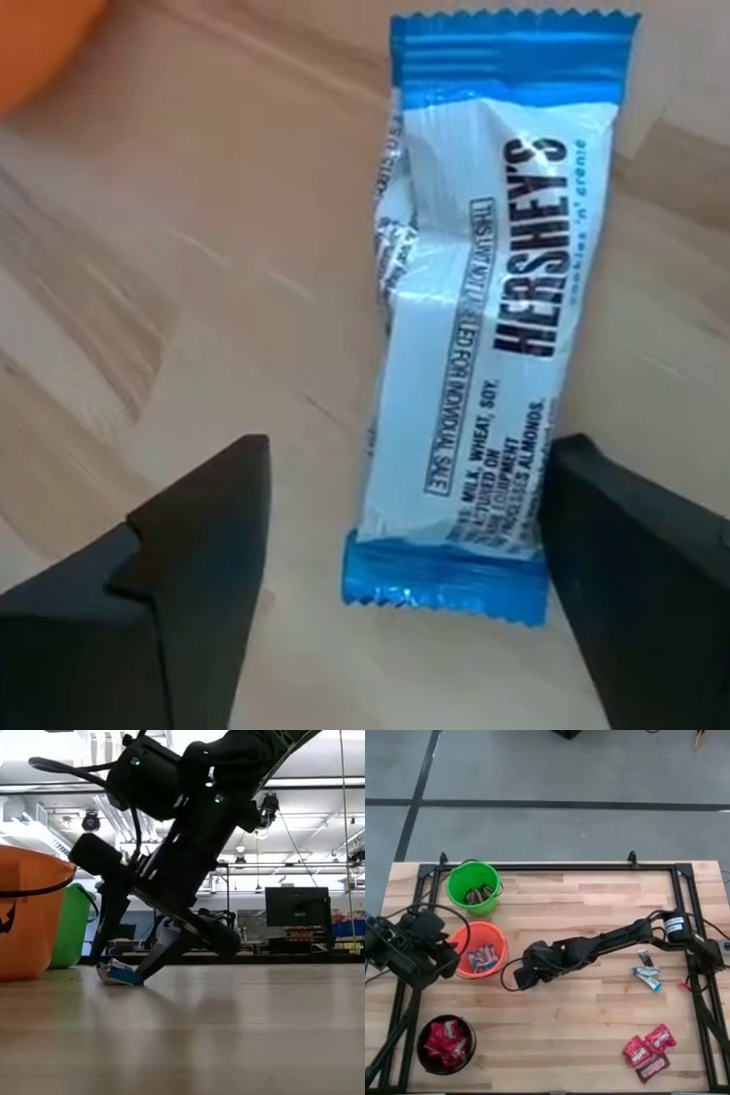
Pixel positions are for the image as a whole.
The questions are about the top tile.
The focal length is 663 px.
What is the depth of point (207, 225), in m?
0.123
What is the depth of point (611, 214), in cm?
9.1
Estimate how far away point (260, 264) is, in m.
0.119
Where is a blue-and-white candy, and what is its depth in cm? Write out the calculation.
Pixel: (473, 323)
Endpoints: (382, 295), (580, 318)
Apparent span = sqrt((580 - 382)^2 + (318 - 295)^2) = 199 px
Actual span ≈ 2.6 cm
Depth = focal length * actual span / apparent span = 663 * 2.6 / 199 = 8.7 cm
